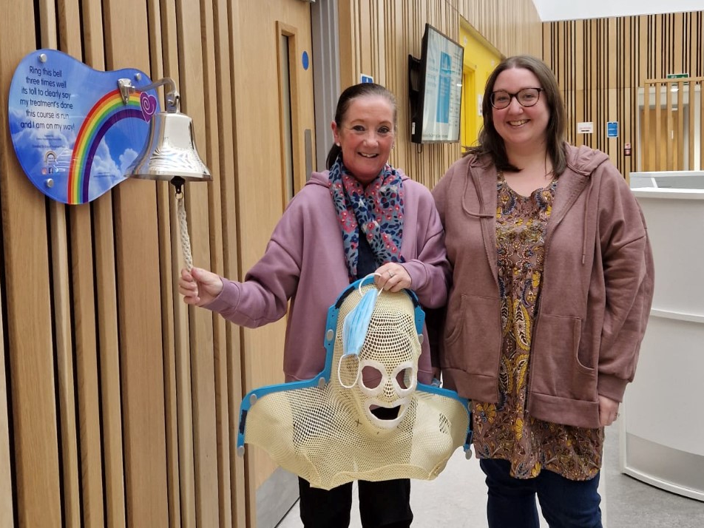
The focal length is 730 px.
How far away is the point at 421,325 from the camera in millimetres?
1905

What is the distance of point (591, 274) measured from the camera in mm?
1949

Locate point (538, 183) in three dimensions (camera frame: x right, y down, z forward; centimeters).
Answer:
(52, -22, 202)

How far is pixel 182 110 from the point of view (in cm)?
221

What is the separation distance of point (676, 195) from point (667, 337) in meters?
0.65

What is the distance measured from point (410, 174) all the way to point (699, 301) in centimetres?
232

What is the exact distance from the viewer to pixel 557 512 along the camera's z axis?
2.06 metres

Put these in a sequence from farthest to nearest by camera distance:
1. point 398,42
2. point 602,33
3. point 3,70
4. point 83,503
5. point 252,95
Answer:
point 602,33 > point 398,42 > point 252,95 > point 83,503 > point 3,70

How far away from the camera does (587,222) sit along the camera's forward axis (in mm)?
1923

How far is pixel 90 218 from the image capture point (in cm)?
182

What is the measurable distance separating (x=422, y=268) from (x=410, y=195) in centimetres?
22

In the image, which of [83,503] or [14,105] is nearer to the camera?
[14,105]

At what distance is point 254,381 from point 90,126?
161 centimetres

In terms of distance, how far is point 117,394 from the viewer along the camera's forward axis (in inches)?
75.8

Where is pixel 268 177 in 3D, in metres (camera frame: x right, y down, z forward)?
(-0.37, -0.38, 3.20)

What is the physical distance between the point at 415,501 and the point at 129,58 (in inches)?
93.1

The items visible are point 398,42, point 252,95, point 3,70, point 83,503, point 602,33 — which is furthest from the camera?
point 602,33

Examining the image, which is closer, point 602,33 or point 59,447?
point 59,447

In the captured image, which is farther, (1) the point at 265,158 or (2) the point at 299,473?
(1) the point at 265,158

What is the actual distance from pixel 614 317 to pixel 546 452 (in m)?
0.43

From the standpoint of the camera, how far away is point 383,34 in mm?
4364

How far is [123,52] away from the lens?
1925 mm

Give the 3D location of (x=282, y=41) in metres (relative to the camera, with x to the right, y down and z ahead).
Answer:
(-0.32, -1.02, 3.34)
